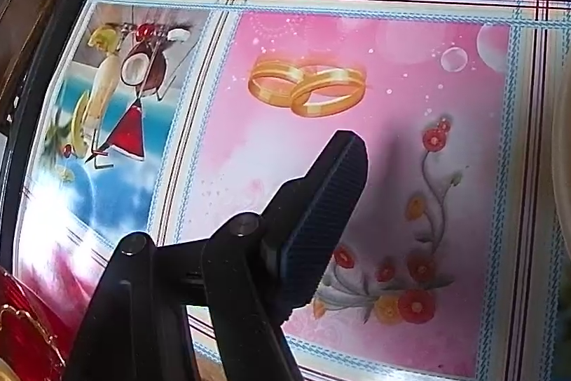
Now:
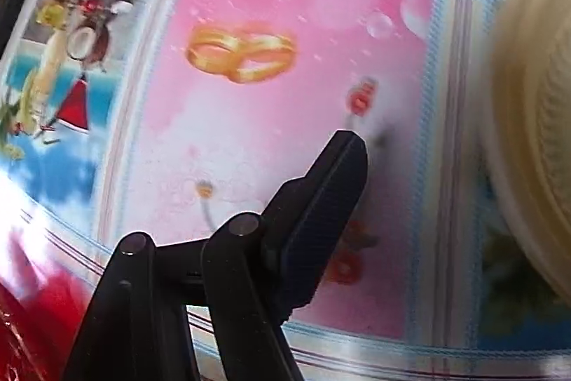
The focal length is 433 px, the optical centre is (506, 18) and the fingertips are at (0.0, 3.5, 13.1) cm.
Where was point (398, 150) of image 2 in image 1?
[475, 189]
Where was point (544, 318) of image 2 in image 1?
out of view
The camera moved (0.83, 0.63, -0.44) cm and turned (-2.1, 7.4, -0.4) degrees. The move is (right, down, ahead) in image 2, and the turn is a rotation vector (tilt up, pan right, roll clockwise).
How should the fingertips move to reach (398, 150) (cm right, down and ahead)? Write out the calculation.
In image 1: (475, 189)
Lens distortion: too large to triangulate
Depth by eye ≈ 13.7 cm
Right of the camera ≈ -3.6 cm
Down from the camera ≈ 4.4 cm
Offset = (right, down, depth) - fingertips = (-3.6, 4.4, 13.7) - (0.0, 3.5, 13.1) = (-3.6, 0.9, 0.6) cm
Is that point where the fingertips would close? maybe
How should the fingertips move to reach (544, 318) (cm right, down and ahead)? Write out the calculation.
In image 1: out of view, so can't triangulate
Depth by eye ≈ 11.2 cm
Right of the camera ≈ 1.2 cm
Down from the camera ≈ 9.4 cm
Offset = (right, down, depth) - fingertips = (1.2, 9.4, 11.2) - (0.0, 3.5, 13.1) = (1.2, 5.9, -1.9) cm
Is that point where the fingertips would close? no
